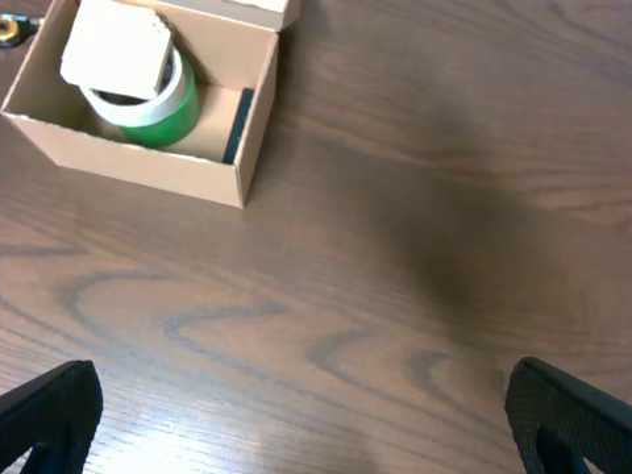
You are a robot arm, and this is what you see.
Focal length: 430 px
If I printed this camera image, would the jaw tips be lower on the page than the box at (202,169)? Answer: yes
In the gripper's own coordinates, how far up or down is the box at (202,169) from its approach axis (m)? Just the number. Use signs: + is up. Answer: -0.024
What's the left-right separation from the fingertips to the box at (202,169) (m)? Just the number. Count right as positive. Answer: -0.082
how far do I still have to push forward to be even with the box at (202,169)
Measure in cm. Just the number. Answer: 26.5
